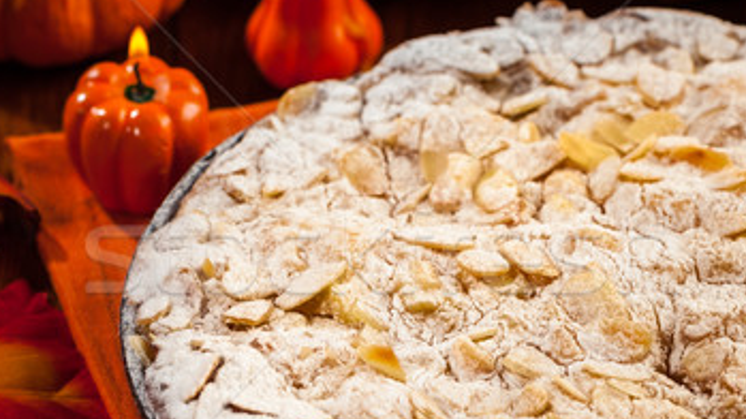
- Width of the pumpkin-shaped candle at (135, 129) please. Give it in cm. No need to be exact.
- About 4 centimeters, judging by the image.
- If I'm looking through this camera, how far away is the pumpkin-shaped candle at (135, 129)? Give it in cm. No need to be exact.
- Roughly 49 centimeters.
